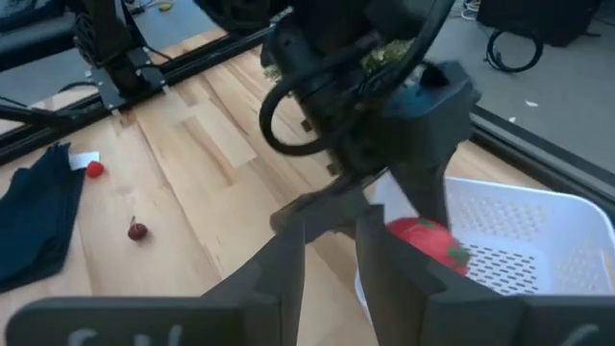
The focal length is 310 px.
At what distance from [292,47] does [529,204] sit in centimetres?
26.3

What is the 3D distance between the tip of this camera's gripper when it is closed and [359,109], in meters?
0.116

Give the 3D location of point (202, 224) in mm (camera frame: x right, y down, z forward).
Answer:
(-139, 66, 423)

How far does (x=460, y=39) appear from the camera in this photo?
7.038 ft

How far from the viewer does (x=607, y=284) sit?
0.242 m

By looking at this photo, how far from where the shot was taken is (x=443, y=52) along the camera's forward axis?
6.843 ft

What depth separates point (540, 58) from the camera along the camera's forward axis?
1878 millimetres

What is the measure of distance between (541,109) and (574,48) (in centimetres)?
65.0

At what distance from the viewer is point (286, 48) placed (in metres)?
0.214

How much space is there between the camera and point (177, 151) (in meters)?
0.527

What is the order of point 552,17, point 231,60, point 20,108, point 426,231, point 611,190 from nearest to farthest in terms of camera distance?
point 426,231, point 611,190, point 20,108, point 231,60, point 552,17

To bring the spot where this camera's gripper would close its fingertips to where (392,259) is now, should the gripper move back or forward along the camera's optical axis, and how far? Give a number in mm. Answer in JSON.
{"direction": "back", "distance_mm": 35}

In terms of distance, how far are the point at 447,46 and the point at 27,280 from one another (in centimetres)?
239.8

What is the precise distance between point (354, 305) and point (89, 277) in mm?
334

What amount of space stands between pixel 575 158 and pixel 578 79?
0.659 metres

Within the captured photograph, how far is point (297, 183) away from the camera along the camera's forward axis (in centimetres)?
44.6

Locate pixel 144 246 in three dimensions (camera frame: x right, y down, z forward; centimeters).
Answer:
(-21.3, 9.5, 41.4)

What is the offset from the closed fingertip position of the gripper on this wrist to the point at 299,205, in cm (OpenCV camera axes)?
(-1.4, 0.0, 8.8)

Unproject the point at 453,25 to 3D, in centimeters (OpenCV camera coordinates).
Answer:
(109.3, -110.4, 227.6)

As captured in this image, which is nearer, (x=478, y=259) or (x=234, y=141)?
(x=478, y=259)

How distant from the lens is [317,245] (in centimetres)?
38.0

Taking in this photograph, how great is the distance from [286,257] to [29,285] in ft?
1.625

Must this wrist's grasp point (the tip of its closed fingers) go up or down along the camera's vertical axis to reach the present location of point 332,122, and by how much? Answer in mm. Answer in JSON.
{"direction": "up", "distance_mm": 55}

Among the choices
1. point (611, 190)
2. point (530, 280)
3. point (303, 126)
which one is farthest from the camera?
point (303, 126)

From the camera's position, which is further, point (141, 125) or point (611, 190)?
point (141, 125)

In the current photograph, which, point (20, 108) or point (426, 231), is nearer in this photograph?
point (426, 231)

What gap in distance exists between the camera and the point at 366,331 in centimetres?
31.2
